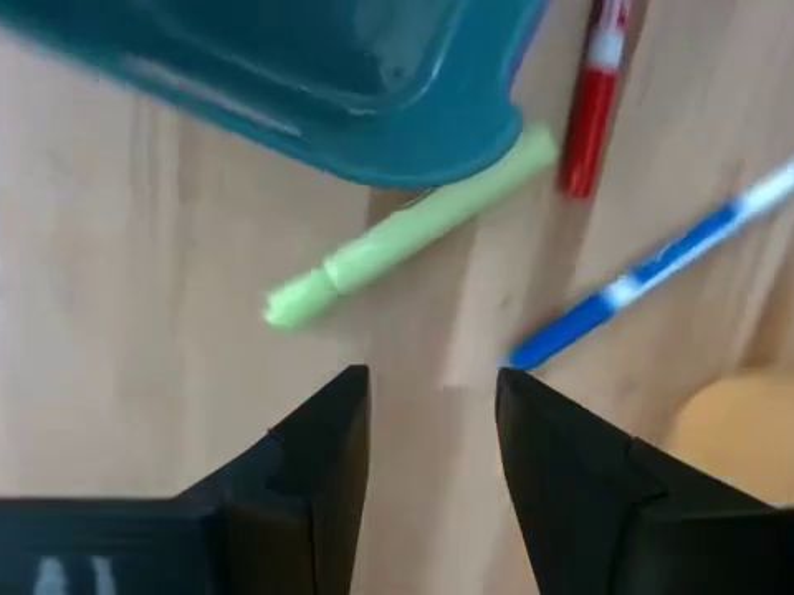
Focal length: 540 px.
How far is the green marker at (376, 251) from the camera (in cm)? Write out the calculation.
Actual span ~ 12.2 cm
Endpoints: (267, 321), (551, 140)
Span in the image = sqrt((551 - 267)**2 + (321 - 140)**2) = 337 px
Distance from the camera = focal length * actual span / span in the image = 540 * 12.2 / 337 = 19.5 cm
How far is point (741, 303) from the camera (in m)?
0.23
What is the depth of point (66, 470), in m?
0.23
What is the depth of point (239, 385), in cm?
22.1
